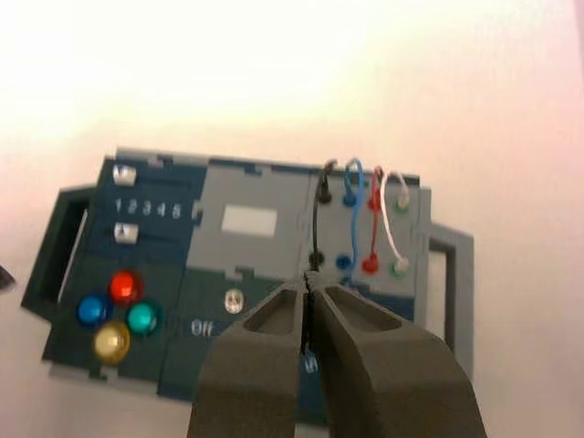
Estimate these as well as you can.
Operator: Can you tell how far point (415, 279) is from the camera in cm? Reply in plain English.
Robot: The z-distance from the camera to point (415, 279) is 32.9 cm.
Operator: Can you estimate how far the box @ (245, 220) is from point (276, 177) in cm? Reply in plain English.
Robot: The distance from point (276, 177) to the box @ (245, 220) is 5.0 cm.
Operator: Distance of the box @ (245, 220) from the lens in cm? Reply in plain English.
Robot: The depth at the box @ (245, 220) is 35.3 cm.
Operator: Need depth of point (64, 361) from the camera. Give it in cm. Reply in plain English.
Robot: The range from the camera to point (64, 361) is 32.2 cm.
Operator: How far is point (276, 177) from where the picture was taken in cm? Reply in plain English.
Robot: The depth of point (276, 177) is 36.5 cm.
Operator: How far away from the viewer does point (465, 411) sit in cm? Reply in plain English.
Robot: Point (465, 411) has a depth from the camera of 7.1 cm.
